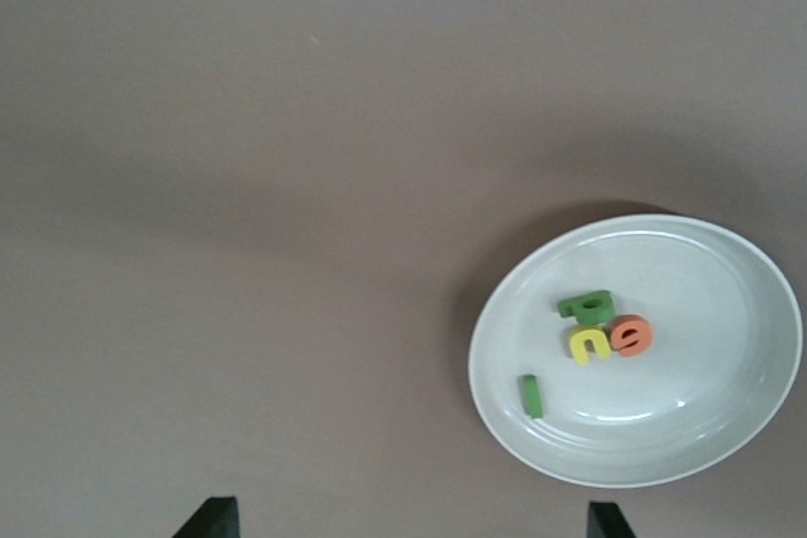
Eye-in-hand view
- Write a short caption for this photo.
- Colourful toy letters on a pale plate
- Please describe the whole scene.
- A pale, glossy plate sits on a plain greyish-brown surface toward the right side of the view. On it are four small pieces that look like toy letters: two green, one yellow and one orange. The dark tips of a gripper show at the bottom edge, and the rest of the surface is empty.
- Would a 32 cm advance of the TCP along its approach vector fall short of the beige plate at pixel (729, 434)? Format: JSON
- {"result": false}
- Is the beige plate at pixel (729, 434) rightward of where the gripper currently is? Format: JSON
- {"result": true}
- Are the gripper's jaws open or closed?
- The jaws are open, with a wide gap between them.
